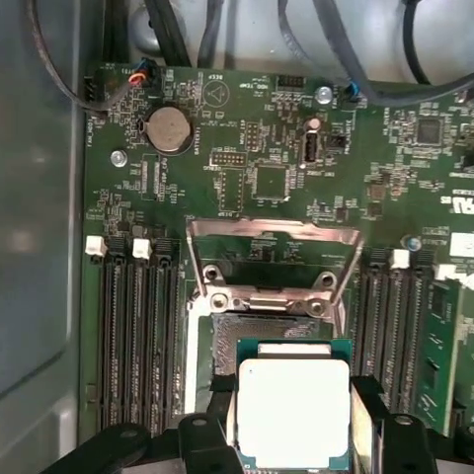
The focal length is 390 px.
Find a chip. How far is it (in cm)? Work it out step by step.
Position in the image: (430, 127)
Edges: (428, 143), (430, 117)
Apparent size = √((430 − 428)² + (143 − 117)²) = 26 px
Actual size ≈ 1.2 cm
Distance = focal length × actual size ÷ apparent size = 390 × 1.2 ÷ 26 = 18.0 cm
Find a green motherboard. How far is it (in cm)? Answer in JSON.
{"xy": [438, 182], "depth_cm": 19.2}
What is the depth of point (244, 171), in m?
0.189
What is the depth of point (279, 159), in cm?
18.9
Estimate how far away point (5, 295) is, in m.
0.139
